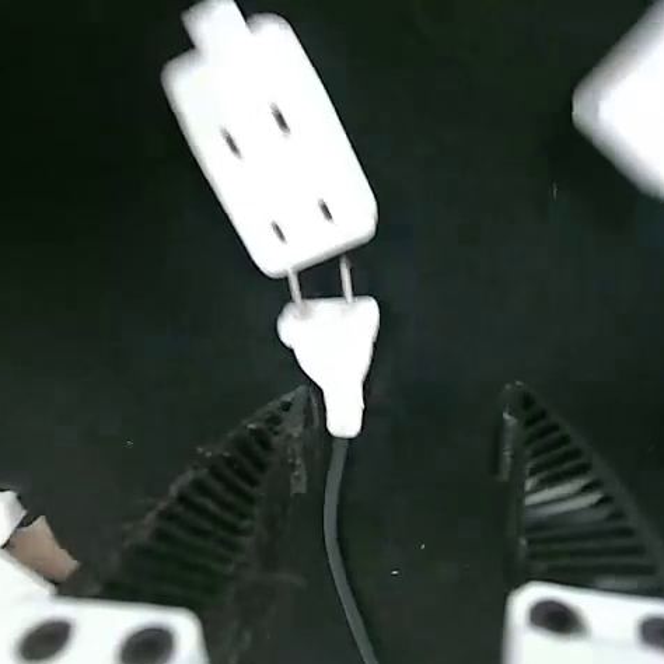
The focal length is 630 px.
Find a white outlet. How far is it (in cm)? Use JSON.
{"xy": [254, 111], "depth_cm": 13.3}
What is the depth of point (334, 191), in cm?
14.1
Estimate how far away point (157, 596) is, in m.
0.083
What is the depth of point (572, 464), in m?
0.105
